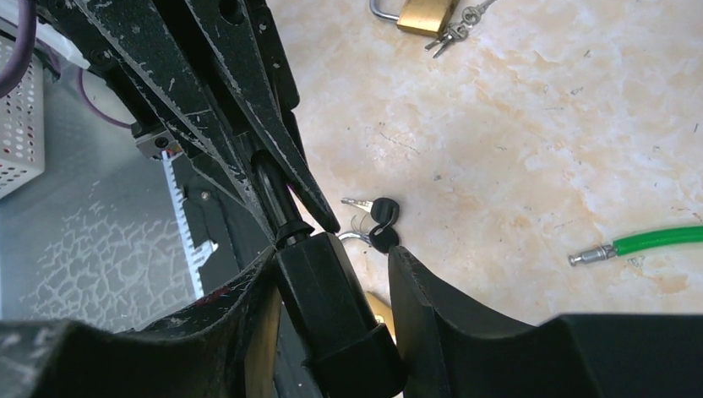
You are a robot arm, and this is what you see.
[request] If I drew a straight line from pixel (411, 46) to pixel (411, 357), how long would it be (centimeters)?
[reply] 36.9 centimeters
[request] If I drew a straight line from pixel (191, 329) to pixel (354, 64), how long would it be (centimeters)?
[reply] 39.9 centimeters
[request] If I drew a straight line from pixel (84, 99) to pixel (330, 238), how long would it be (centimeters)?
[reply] 66.7 centimeters
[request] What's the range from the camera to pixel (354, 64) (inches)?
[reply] 16.6 inches
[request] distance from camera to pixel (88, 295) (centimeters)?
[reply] 47.8 centimeters
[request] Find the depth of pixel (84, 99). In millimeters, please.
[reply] 588 millimeters
